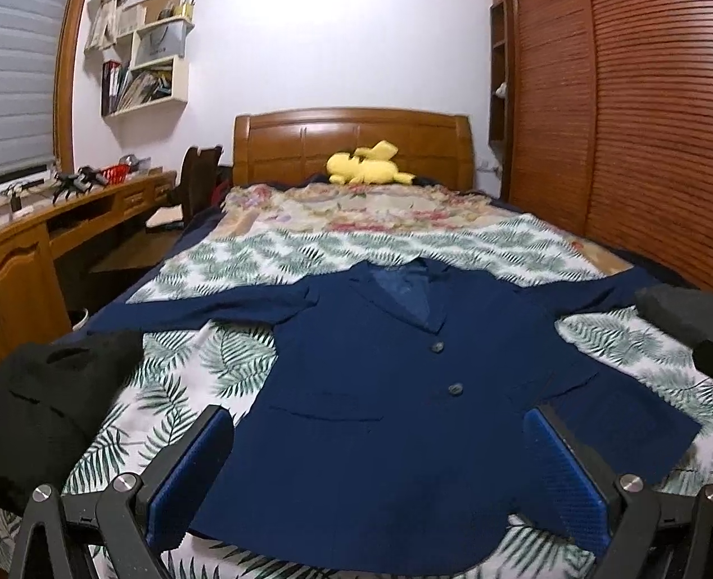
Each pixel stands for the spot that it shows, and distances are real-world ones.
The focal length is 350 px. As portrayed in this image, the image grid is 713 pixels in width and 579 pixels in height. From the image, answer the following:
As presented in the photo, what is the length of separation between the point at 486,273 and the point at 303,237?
0.59 meters

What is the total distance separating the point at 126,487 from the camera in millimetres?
63

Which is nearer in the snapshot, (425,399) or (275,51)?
(425,399)

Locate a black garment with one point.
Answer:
[32,408]

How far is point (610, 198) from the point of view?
3.109 ft

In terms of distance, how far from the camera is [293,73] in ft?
5.76

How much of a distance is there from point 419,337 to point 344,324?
11.9 cm

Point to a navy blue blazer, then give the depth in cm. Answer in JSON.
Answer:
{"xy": [403, 402], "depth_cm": 36.8}

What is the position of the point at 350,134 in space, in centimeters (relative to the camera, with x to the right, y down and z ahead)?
(-4.3, -88.7, 184.9)

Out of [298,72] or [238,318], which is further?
[298,72]

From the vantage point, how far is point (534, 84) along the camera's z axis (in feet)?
4.32

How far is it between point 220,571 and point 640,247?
1240 millimetres

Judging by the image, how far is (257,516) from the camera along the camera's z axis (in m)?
0.22

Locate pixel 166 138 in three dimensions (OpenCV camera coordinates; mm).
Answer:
(-1185, -956, 1780)

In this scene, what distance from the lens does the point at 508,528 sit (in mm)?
211

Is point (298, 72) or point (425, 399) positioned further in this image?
point (298, 72)

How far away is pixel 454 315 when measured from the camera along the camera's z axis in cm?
57.1

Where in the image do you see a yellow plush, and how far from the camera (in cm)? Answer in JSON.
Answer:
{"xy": [369, 165], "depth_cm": 175.9}

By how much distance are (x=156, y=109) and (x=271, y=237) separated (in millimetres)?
1503

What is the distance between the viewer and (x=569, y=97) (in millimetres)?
1076

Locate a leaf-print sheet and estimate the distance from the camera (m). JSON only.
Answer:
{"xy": [251, 363], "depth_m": 0.463}
